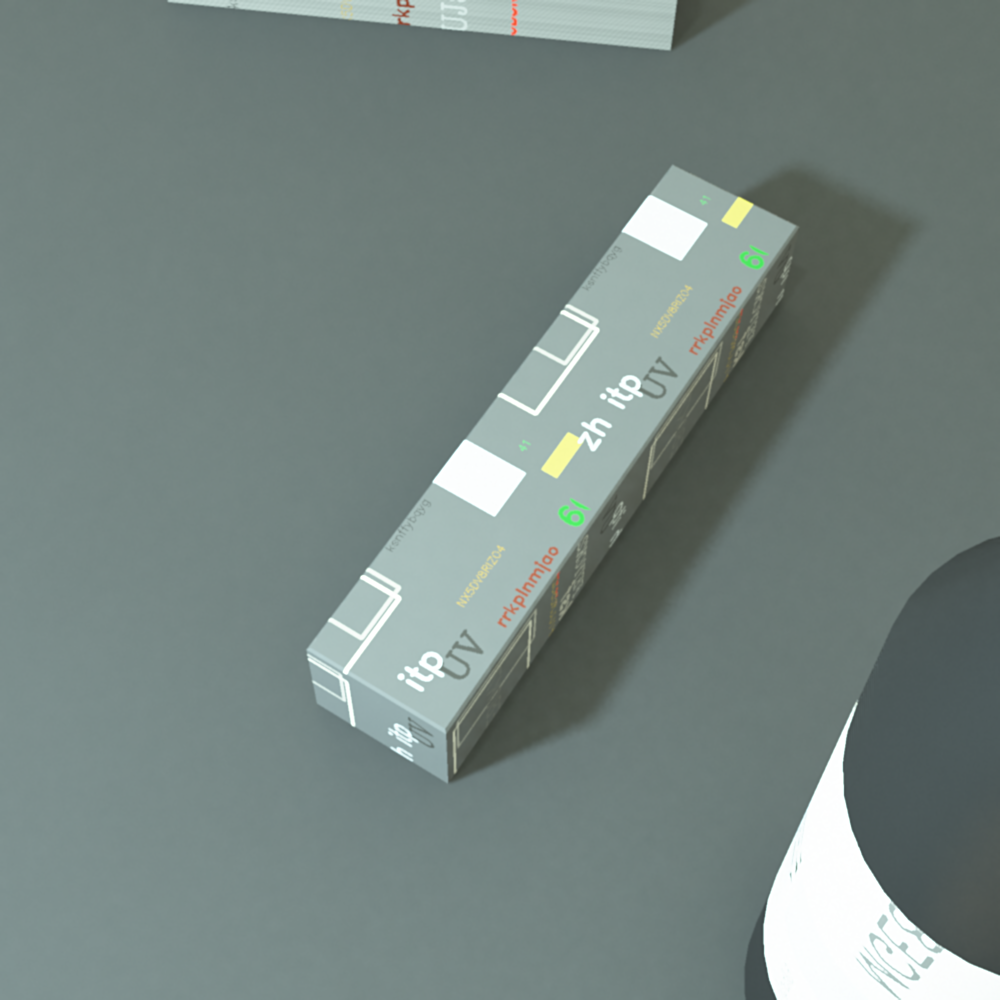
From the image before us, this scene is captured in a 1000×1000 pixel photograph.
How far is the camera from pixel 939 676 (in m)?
0.31

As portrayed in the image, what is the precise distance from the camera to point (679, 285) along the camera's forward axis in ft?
1.80

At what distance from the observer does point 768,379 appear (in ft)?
1.89

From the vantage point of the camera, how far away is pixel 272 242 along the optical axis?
0.60m

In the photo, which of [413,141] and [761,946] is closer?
[761,946]

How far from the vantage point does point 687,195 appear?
56.4 centimetres

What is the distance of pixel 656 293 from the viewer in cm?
54.6

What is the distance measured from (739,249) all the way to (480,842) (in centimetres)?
19.2

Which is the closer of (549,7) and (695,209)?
(695,209)

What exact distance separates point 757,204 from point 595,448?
136mm

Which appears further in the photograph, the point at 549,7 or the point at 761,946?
the point at 549,7

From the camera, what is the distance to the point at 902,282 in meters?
0.60

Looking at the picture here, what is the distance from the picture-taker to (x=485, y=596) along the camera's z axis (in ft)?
1.63

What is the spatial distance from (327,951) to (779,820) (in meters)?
0.13

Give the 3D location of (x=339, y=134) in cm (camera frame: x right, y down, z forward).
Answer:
(-5.4, -12.3, 62.4)

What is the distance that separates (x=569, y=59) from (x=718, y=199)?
0.352 feet

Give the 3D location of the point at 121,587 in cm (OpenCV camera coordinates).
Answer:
(-11.1, 2.6, 54.0)

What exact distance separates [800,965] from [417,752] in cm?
13.3

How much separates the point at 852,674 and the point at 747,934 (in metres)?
0.08

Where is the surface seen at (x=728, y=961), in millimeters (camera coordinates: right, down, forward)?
(60, 122, 488)

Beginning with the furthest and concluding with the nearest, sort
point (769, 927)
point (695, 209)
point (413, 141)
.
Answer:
point (413, 141), point (695, 209), point (769, 927)

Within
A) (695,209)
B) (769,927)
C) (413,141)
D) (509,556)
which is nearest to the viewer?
(769,927)

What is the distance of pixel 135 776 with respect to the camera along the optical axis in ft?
1.68
